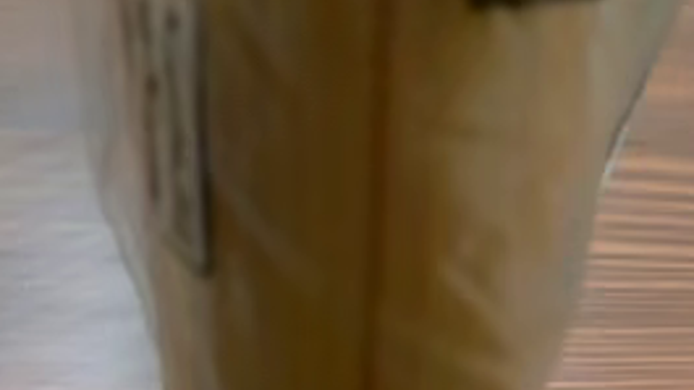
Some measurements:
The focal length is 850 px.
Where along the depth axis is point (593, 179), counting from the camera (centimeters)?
About 17.4 centimeters.
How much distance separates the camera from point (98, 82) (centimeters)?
About 15.1 centimeters.
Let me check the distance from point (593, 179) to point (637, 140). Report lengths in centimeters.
About 1.2 centimeters.
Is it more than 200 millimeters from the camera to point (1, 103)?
No.
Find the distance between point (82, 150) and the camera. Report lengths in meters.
About 0.159 meters.
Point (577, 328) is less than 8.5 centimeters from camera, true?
No.
